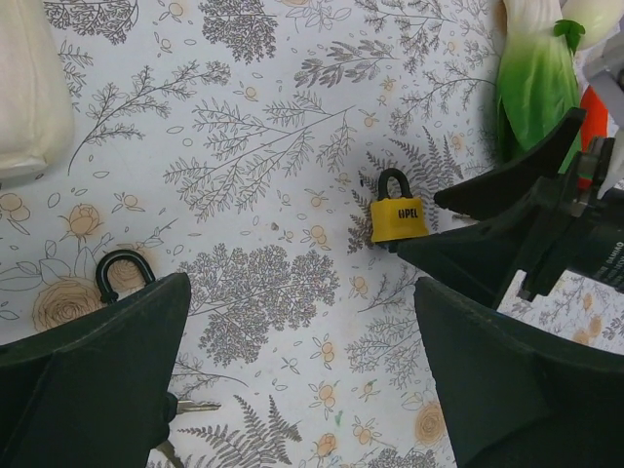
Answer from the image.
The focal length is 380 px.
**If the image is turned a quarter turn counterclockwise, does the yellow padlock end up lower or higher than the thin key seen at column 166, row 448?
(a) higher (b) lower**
a

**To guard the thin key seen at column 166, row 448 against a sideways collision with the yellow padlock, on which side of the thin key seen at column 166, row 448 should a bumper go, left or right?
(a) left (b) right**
b

